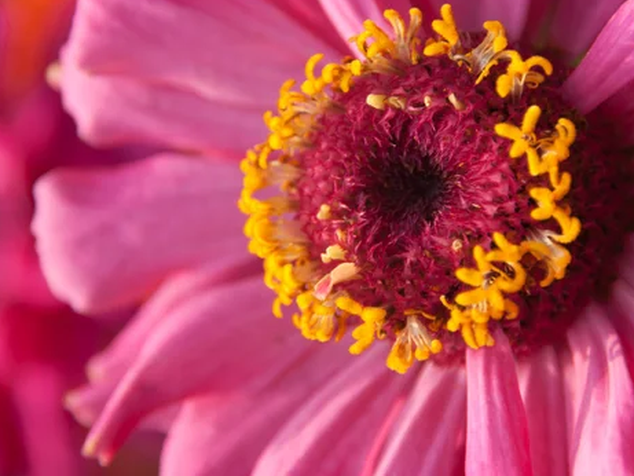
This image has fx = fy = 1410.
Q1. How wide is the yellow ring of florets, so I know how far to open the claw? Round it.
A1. For the yellow ring of florets, the width is 1 inch.

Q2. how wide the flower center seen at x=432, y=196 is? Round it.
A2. Edge to edge, the flower center seen at x=432, y=196 spans 1 inch.

